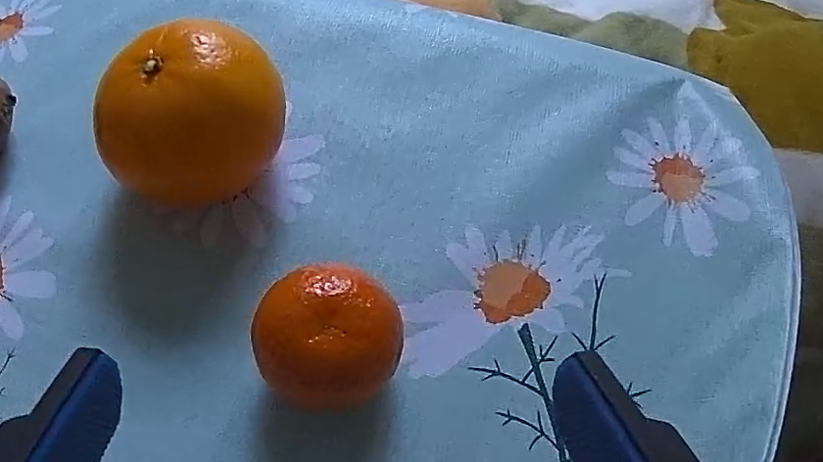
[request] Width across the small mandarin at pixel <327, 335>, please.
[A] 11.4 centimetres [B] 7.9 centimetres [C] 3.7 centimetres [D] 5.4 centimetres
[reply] [C] 3.7 centimetres
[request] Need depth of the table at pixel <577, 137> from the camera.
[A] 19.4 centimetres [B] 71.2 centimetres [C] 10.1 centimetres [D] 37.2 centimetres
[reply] [A] 19.4 centimetres
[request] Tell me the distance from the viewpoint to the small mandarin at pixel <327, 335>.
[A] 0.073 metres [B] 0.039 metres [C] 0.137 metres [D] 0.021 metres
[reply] [C] 0.137 metres
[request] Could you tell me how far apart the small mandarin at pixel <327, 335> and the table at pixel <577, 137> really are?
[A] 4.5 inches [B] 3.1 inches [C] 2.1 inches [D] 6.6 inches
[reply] [A] 4.5 inches
